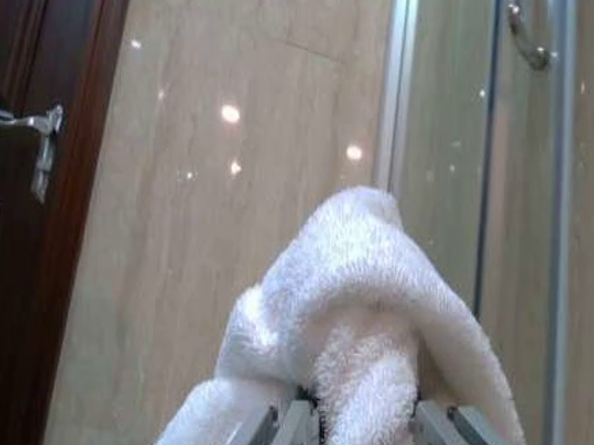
1. camera to the towel near 350,316 distance pls
Report lengths in cm. Format: JSON
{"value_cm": 18.0}
2. Please verify whether the lens is less than 200 cm from pixel 342,131. Format: JSON
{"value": true}
3. What is the depth separation between pixel 500,68 and pixel 165,176, the farther of the two (cm)? Format: JSON
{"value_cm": 33.1}
4. which is nearer, pixel 279,274 or pixel 251,21
Format: JSON
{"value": "pixel 279,274"}
5. Estimate, in the real 3D scene, the distance from pixel 165,176 to the towel near 350,316. Report lengths in cm. Format: JSON
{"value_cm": 71.9}
6. Which is the more distant of pixel 195,343 and pixel 527,25? Format: JSON
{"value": "pixel 195,343"}
